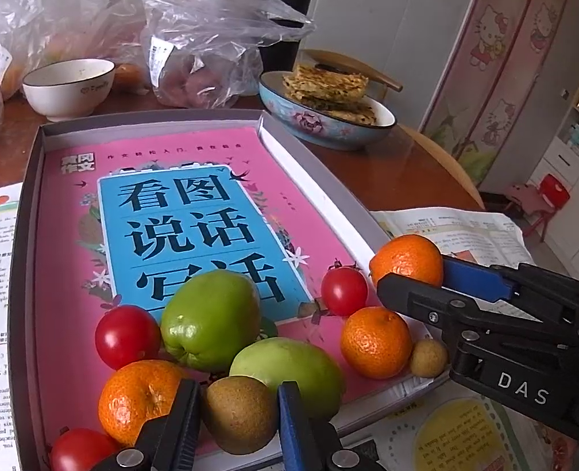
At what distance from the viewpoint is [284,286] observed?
8.62 inches

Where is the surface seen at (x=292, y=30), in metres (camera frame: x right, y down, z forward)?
(0.011, -0.251, 0.383)

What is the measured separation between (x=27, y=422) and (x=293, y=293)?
164mm

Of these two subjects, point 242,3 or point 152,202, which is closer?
point 152,202

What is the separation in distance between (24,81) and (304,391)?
431 millimetres

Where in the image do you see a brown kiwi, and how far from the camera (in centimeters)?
[238, 415], 9.9 centimeters

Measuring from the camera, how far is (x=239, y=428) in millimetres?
98

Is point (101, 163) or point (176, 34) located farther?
point (176, 34)

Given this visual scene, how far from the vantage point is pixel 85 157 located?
273mm

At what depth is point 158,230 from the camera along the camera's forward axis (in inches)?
8.88

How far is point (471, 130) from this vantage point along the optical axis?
1812 millimetres

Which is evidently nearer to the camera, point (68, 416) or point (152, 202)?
point (68, 416)

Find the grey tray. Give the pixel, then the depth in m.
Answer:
(29, 250), 0.173 m

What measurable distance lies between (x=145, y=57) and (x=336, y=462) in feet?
1.562

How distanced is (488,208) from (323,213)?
2.576 m

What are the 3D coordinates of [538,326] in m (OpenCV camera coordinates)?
(0.104, 0.031, 0.117)

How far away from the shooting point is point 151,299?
0.184 metres

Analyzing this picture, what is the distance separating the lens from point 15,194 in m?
0.235

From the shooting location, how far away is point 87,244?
20.1 cm
